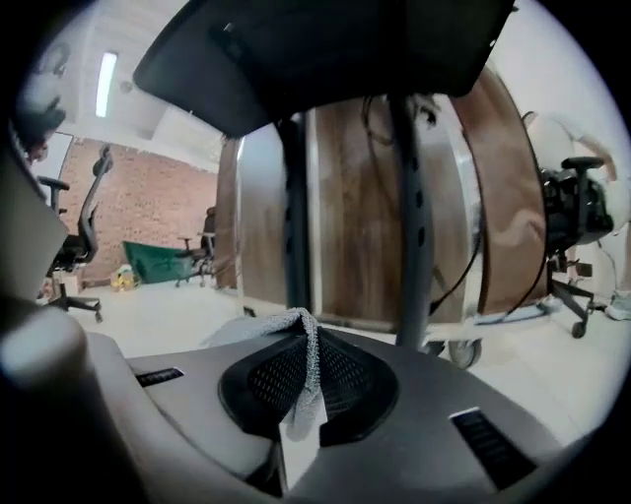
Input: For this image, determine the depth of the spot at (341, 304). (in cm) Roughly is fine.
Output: Around 38 cm.
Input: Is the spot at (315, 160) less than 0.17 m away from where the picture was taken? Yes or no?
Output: no
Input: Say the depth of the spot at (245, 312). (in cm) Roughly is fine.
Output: Close to 65 cm.
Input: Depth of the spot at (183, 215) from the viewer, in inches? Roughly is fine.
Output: About 114 in.
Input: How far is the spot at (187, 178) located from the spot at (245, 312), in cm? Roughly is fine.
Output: Approximately 428 cm.
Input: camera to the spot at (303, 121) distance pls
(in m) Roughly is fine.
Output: 0.24 m from the camera.
